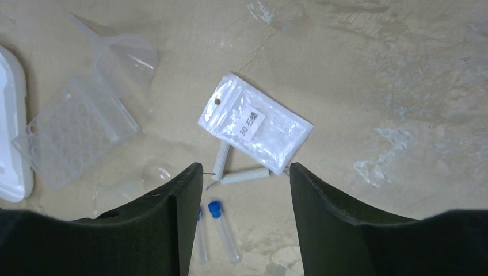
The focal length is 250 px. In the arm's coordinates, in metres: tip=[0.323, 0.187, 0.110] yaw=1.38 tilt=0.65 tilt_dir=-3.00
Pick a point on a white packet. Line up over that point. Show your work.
White packet: at (243, 118)
Where the gripper would land: (271, 130)
Error right in the image ≈ -0.027 m
Error up in the image ≈ 0.011 m
Image right, in the arm's axes = (cos(yaw), sin(yaw)) = (cos(1.38), sin(1.38)) = (0.190, 0.982)
Image up, in the arm's axes = (-sin(yaw), cos(yaw)) = (-0.982, 0.190)
Move = error right * image right + error up * image up = -0.027 * (0.190, 0.982) + 0.011 * (-0.982, 0.190) = (-0.016, -0.024) m
New position = tip + move = (0.323, 0.187) + (-0.016, -0.024) = (0.307, 0.163) m
Distance to move = sqrt((-0.016)^2 + (-0.024)^2) = 0.029 m
Lined up before the move (within 0.02 m)? 0.029 >= 0.02, so no
